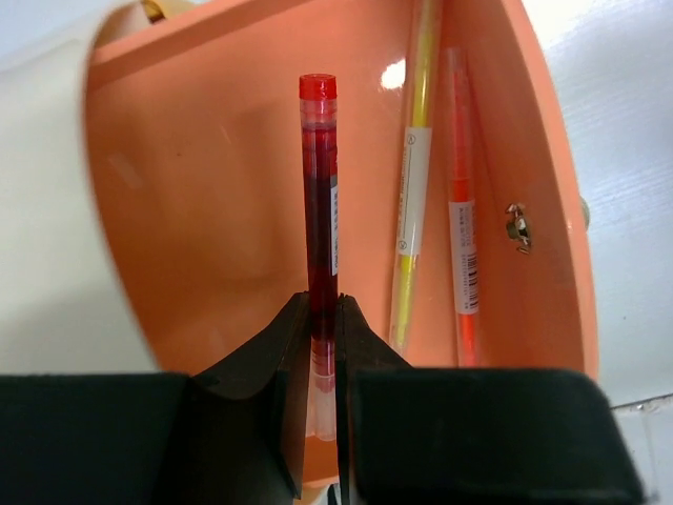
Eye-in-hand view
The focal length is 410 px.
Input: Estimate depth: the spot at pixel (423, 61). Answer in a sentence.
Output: The spot at pixel (423, 61) appears at a camera distance of 13.7 centimetres.
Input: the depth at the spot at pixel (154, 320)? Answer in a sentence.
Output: In camera coordinates, the spot at pixel (154, 320) has a depth of 17.2 centimetres.
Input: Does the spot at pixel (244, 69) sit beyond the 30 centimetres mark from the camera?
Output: Nope
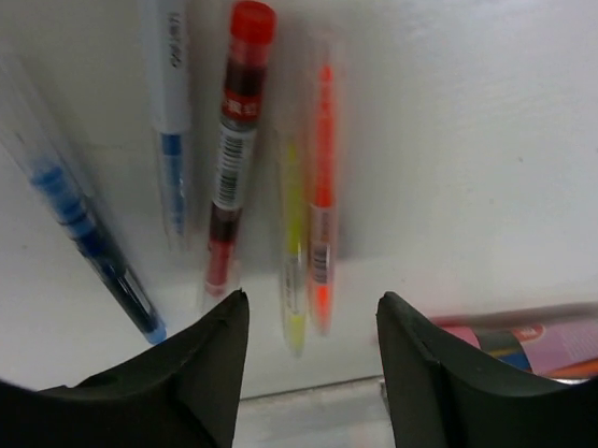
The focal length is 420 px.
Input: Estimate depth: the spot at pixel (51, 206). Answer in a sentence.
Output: The spot at pixel (51, 206) appears at a camera distance of 12.5 centimetres.
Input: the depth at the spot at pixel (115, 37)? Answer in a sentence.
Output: In camera coordinates, the spot at pixel (115, 37) has a depth of 9.4 centimetres.
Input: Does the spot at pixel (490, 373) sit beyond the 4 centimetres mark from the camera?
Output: Yep
